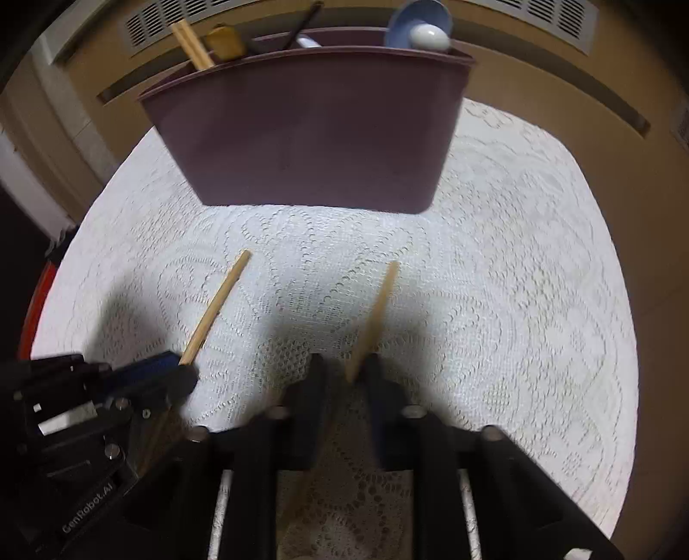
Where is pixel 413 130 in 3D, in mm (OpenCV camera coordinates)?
(34, -78, 108)

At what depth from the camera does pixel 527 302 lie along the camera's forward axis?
134 millimetres

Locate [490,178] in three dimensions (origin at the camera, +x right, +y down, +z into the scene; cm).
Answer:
(12.0, -9.3, 17.7)

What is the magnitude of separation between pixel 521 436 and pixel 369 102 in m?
0.183

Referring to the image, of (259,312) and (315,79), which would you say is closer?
(315,79)

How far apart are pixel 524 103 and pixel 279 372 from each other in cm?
36.5

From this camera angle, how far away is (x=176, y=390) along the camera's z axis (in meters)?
0.113

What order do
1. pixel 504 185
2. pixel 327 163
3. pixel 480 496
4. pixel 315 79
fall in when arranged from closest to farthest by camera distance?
pixel 480 496
pixel 315 79
pixel 327 163
pixel 504 185

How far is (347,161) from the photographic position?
0.133 meters

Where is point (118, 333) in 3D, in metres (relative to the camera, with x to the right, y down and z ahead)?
(-0.164, 0.029, 0.140)

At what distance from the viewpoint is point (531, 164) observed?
7.30 inches

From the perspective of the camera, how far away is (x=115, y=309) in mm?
148

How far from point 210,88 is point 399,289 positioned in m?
0.148

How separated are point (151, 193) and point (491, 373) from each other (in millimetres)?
312

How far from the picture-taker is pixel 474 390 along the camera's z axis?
11.7cm

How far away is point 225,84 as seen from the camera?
8.9cm

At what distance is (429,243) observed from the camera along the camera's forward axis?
15.3cm

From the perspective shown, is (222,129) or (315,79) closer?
(315,79)

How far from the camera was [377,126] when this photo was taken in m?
0.109

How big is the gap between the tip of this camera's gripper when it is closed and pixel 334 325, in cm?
2.1

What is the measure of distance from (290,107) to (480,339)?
6.01 inches

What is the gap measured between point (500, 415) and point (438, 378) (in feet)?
0.138

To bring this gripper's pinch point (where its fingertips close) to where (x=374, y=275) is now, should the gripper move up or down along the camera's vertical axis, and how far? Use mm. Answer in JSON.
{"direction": "up", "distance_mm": 46}

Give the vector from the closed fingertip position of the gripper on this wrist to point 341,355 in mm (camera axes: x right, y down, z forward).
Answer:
(-2, -6, 0)

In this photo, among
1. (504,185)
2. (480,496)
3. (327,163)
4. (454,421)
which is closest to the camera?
(480,496)

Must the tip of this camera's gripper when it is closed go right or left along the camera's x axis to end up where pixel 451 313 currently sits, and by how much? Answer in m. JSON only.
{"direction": "right", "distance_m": 0.058}

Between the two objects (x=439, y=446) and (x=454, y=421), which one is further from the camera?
(x=454, y=421)
